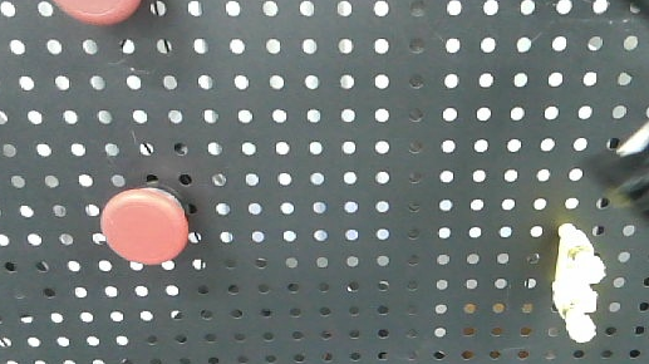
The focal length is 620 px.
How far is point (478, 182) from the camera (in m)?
0.30
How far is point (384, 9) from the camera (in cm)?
26.7
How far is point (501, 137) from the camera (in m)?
0.29
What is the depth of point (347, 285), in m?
0.33
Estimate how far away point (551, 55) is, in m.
0.28
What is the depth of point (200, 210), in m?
0.30
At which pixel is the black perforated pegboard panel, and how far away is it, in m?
(270, 242), 0.315 m
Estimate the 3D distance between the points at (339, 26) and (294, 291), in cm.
13.8
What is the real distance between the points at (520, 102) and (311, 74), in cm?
9.6
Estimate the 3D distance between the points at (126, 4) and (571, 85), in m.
0.19
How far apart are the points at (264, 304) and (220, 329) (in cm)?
3.0
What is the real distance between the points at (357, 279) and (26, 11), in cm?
19.3
